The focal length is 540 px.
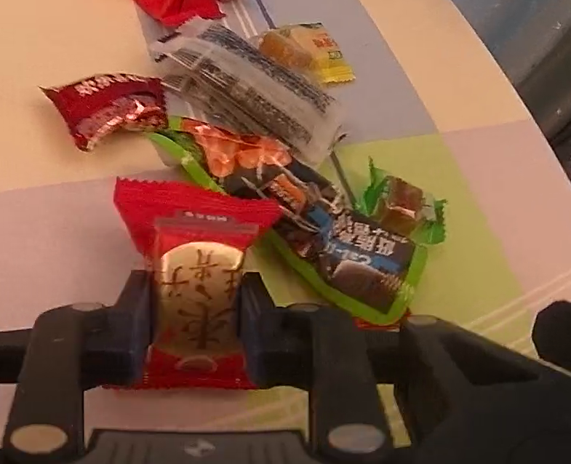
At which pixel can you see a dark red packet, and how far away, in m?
(108, 110), 0.191 m

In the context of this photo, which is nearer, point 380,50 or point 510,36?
point 380,50

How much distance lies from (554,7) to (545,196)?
80.3cm

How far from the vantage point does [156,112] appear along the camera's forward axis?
0.203 meters

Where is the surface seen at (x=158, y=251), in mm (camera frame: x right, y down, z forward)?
(-33, 5, 142)

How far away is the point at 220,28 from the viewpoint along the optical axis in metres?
0.229

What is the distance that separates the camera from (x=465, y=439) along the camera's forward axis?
65 millimetres

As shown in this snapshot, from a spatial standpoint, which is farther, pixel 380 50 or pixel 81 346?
pixel 380 50

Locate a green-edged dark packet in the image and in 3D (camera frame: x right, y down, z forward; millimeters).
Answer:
[329, 245], at (16, 5, 191)

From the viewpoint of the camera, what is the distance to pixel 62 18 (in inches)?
8.71

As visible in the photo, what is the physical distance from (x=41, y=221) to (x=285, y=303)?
91 millimetres

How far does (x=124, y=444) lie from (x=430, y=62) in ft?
0.996

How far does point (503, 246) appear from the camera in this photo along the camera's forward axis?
0.854 ft

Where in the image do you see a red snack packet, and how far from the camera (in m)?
[195, 267], 0.143 m

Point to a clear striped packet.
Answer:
(249, 89)

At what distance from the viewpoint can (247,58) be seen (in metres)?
0.222

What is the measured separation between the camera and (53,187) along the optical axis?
18.3 cm

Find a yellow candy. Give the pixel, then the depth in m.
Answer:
(311, 49), 0.259 m

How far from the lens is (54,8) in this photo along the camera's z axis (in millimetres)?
222

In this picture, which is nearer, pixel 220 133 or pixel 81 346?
pixel 81 346

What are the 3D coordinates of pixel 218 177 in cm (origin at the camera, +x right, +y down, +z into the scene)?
(-2.4, -1.9, 19.2)

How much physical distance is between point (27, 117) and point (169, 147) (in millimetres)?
61
